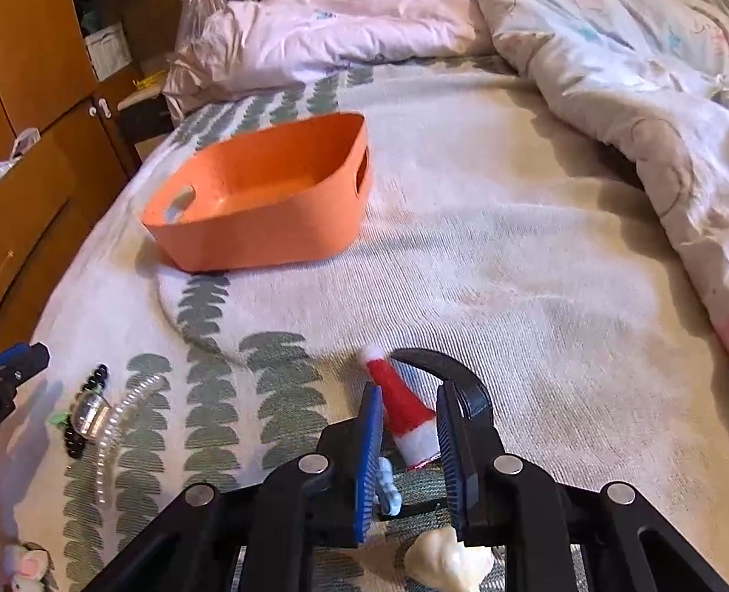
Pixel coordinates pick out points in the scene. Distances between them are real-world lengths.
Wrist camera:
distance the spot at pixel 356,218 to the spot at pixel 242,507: 23.9 cm.
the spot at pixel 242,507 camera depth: 6.9 cm.
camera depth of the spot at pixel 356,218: 28.3 cm.
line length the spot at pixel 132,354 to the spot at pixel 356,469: 27.4 cm.
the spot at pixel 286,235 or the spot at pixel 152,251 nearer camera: The spot at pixel 286,235.
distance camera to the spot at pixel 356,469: 7.7 cm.
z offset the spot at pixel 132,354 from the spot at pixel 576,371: 7.7 cm.
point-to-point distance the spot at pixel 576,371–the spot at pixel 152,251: 38.9 cm.
